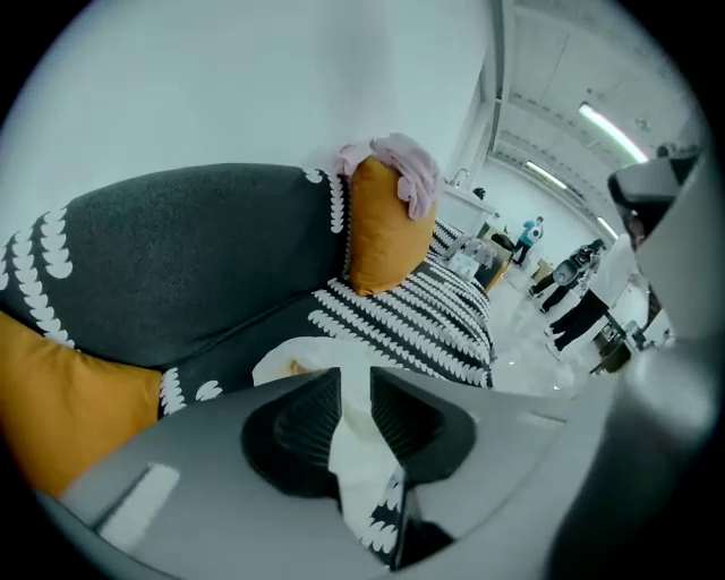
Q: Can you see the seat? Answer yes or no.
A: yes
